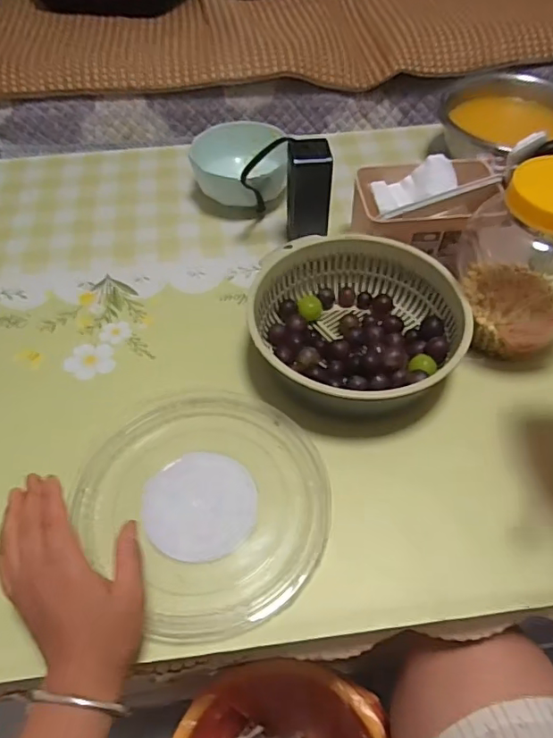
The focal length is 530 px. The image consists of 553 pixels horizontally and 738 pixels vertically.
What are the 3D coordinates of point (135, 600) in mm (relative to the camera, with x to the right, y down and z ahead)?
(-102, 167, 374)

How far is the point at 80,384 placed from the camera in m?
0.59

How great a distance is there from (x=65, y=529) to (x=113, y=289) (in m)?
0.38

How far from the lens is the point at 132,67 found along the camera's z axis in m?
1.25

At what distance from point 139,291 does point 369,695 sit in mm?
556

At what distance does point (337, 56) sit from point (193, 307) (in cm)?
93.7

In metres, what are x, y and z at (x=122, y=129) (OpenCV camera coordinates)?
(-0.359, -0.559, 1.272)

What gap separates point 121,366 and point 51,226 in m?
0.29

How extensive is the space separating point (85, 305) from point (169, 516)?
0.32 meters

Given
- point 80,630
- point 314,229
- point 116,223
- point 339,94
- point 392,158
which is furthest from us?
point 339,94

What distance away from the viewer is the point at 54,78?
4.030 feet

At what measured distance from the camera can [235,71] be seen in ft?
4.06

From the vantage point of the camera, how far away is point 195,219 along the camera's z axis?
2.546 ft

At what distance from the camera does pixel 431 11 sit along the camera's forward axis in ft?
4.86

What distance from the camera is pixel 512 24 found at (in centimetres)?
145.3

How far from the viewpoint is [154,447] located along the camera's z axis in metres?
0.54

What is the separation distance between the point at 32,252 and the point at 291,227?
0.35 meters

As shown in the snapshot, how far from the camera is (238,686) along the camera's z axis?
604 millimetres

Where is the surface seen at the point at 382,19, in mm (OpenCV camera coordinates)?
(277, -908, 1430)

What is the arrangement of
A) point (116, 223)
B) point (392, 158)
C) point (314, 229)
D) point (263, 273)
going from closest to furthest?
point (263, 273), point (314, 229), point (116, 223), point (392, 158)

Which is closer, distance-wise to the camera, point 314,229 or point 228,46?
point 314,229

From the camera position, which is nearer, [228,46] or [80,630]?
[80,630]

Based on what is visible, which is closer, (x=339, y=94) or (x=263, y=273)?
(x=263, y=273)
